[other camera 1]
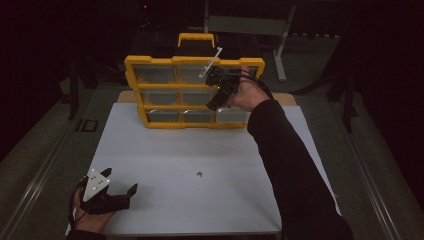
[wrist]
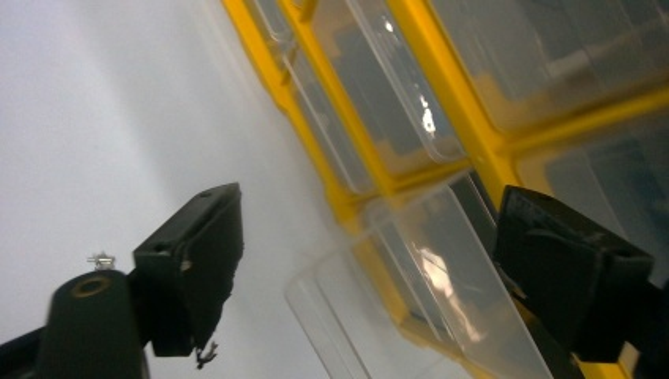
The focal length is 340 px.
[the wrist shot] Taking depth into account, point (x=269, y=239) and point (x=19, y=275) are 19.2 cm apart.
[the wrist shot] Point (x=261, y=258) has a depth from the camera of 31.1 cm.
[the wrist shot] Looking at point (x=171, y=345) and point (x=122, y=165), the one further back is point (x=122, y=165).
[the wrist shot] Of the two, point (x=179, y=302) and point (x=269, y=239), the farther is point (x=269, y=239).
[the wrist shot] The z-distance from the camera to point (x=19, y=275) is 26.3 cm.
